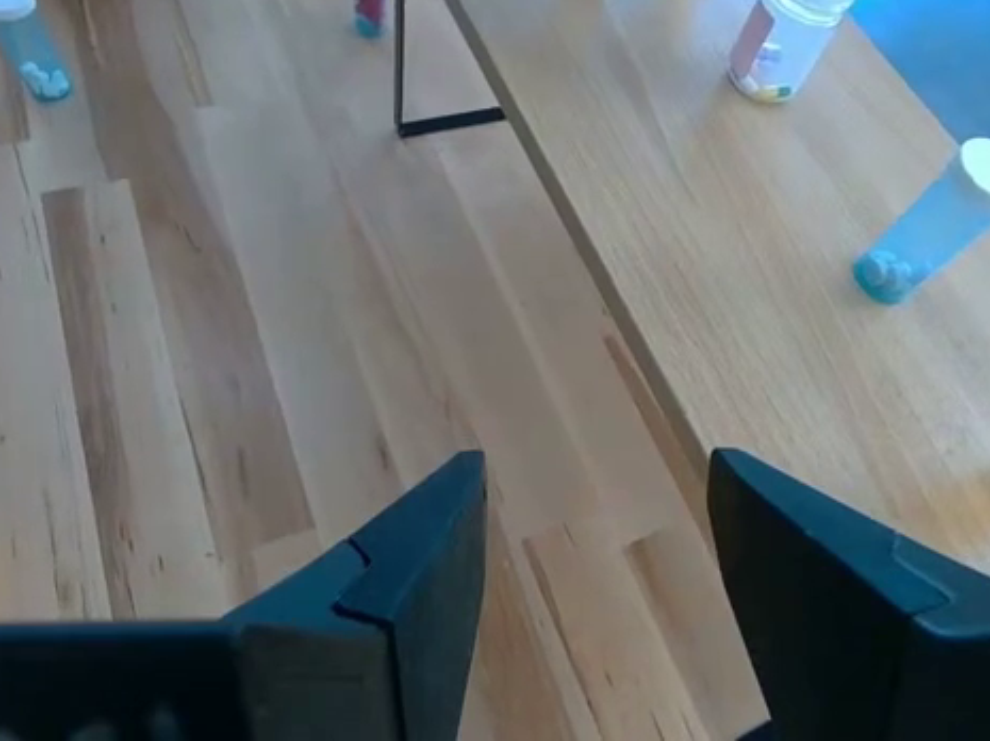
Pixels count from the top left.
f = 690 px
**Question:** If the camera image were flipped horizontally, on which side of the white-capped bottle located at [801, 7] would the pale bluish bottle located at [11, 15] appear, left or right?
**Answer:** right

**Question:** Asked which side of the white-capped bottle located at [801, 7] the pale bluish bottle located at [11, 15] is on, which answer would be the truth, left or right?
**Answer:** left

